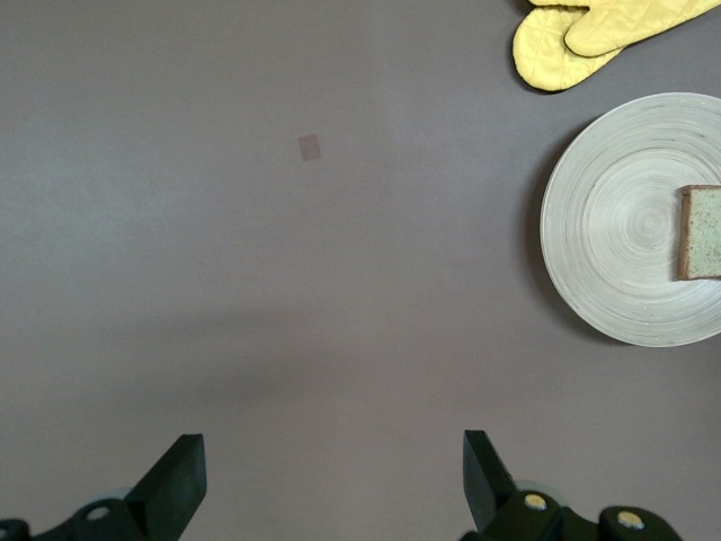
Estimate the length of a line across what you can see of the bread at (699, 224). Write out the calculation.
Actual size ≈ 11.4 cm
Edge pixels: (699, 185), (699, 277)
Size in the image = 277 - 185 = 92 px
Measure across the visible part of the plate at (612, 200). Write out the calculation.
Actual size ≈ 29.0 cm
Edge pixels: (630, 102), (630, 343)
Size in the image = 343 - 102 = 241 px
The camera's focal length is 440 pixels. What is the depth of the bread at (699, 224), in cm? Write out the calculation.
Distance from the camera = focal length * actual size / size in the image = 440 * 11.4 / 92 = 54.5 cm
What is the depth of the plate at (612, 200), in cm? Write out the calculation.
Distance from the camera = focal length * actual size / size in the image = 440 * 29.0 / 241 = 52.9 cm
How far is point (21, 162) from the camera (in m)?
0.549
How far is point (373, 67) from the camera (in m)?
0.530
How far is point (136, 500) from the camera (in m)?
0.114
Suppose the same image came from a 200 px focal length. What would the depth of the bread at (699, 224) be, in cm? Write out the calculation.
Distance from the camera = focal length * actual size / size in the image = 200 * 11.4 / 92 = 24.8 cm
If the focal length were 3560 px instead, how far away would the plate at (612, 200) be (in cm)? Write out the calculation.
Distance from the camera = focal length * actual size / size in the image = 3560 * 29.0 / 241 = 428.4 cm
